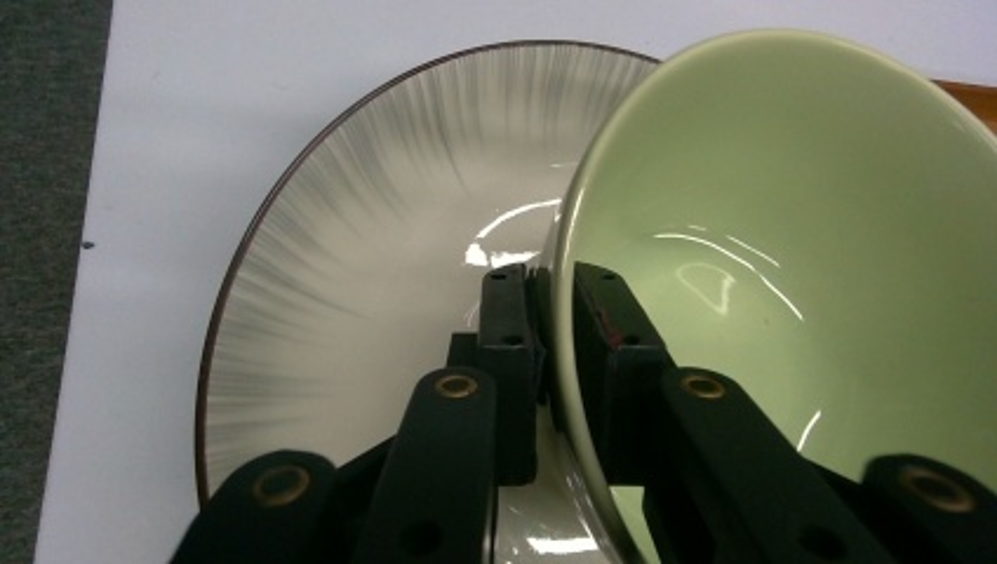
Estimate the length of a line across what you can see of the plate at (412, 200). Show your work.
Physical size ~ 13.0 cm
Edges: (198, 477), (547, 43)
Apparent size = sqrt((547 - 198)**2 + (477 - 43)**2) = 557 px
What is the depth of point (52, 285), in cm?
70.1
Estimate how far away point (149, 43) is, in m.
0.136
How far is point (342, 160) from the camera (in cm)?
11.9
